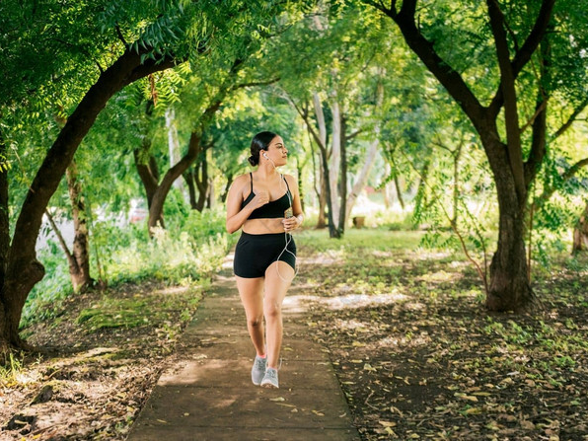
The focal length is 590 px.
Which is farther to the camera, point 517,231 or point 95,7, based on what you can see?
point 517,231

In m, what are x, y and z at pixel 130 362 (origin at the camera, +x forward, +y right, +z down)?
(5.90, -1.64, 1.43)

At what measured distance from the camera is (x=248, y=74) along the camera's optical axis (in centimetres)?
1386

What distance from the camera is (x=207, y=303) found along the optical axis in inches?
355

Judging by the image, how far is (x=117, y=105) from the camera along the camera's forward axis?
307 inches

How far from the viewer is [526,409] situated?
4592mm

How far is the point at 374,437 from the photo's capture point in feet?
13.7

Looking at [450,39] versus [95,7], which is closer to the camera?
[95,7]

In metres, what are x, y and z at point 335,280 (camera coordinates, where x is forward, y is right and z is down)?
(11.55, 0.82, 1.17)

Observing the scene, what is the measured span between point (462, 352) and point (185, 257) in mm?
8040

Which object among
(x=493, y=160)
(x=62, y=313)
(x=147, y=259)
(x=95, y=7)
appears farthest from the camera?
(x=147, y=259)

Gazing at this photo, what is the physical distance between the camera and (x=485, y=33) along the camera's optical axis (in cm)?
868

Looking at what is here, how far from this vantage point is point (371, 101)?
2168 cm

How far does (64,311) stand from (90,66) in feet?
15.2

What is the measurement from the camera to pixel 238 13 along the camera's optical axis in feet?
14.3

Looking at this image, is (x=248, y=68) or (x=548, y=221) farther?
(x=248, y=68)

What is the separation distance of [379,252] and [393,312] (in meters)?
8.28

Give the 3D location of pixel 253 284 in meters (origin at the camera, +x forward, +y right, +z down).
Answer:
(4.78, -0.33, 0.52)

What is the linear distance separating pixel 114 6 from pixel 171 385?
307cm

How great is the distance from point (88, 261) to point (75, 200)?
1.27 m

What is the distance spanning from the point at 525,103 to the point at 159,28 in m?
7.17

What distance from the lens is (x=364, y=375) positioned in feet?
18.5

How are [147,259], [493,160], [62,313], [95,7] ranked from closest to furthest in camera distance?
[95,7]
[493,160]
[62,313]
[147,259]
